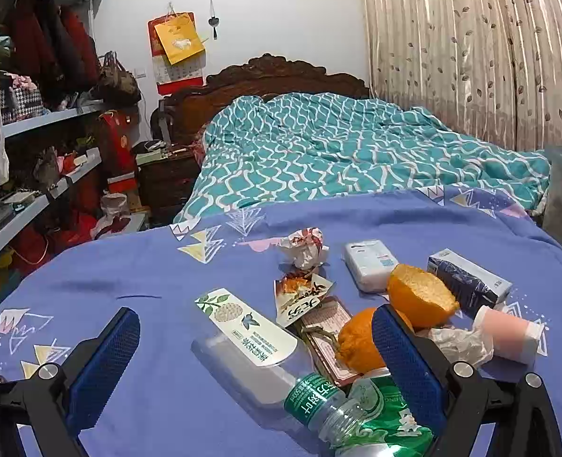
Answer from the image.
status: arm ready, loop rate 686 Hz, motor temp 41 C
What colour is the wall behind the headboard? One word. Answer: White
Find the distance between the crushed green can @ (x=384, y=439) and the camera. (Unit: centimetres) Just the number. Answer: 14.8
Tell me how far into the scene the spot at (x=476, y=176) sits, measured from the camera. (Unit: centimetres) Just the number. Answer: 79.9
Taking depth into account, what's the distance between the crushed green can @ (x=384, y=439) and the spot at (x=260, y=37) in centimetres? Just the number. Answer: 246.3
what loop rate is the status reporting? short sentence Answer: The loop rate is 686 Hz.
What depth would a depth sensor at the camera report for the spot at (x=260, y=37) in centimetres? Just the number. Answer: 195.2
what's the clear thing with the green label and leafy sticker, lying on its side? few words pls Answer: A clear plastic bottle
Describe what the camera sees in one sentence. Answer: Two black and blue gripper fingers reach over a blue patterned cloth holding a plastic bottle, oranges, a green can, crumpled wrappers and small boxes, with a bed and cluttered shelves behind.
